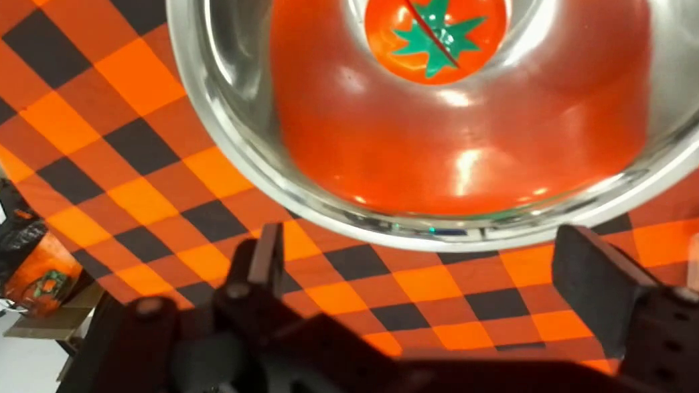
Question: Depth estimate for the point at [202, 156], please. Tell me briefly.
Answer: It's about 328 millimetres away.

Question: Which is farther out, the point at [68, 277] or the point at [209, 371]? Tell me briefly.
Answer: The point at [68, 277].

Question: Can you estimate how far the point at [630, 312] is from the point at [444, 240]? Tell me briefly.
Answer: The distance is about 112 millimetres.

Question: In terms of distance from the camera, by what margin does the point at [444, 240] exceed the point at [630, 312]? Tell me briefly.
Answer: 108 millimetres, approximately.

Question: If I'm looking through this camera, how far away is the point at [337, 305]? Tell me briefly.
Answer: 436 millimetres from the camera.

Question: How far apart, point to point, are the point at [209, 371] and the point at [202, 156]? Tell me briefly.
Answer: Just about 235 millimetres.

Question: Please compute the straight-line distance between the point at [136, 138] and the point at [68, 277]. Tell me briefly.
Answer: I'd say 1560 millimetres.

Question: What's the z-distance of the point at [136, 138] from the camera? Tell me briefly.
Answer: Roughly 322 millimetres from the viewpoint.

